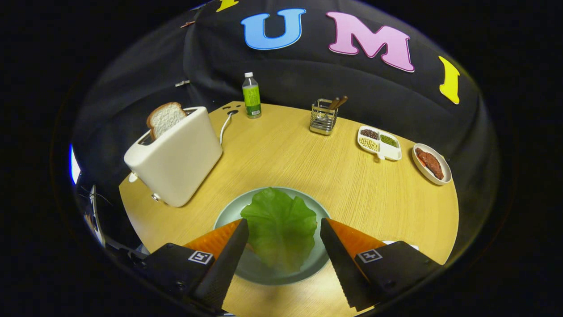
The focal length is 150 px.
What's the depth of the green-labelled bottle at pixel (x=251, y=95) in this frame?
around 0.494 meters

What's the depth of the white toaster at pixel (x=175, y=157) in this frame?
around 0.217 meters

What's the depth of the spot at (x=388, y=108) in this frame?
around 0.443 meters

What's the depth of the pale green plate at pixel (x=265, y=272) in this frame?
around 0.158 meters

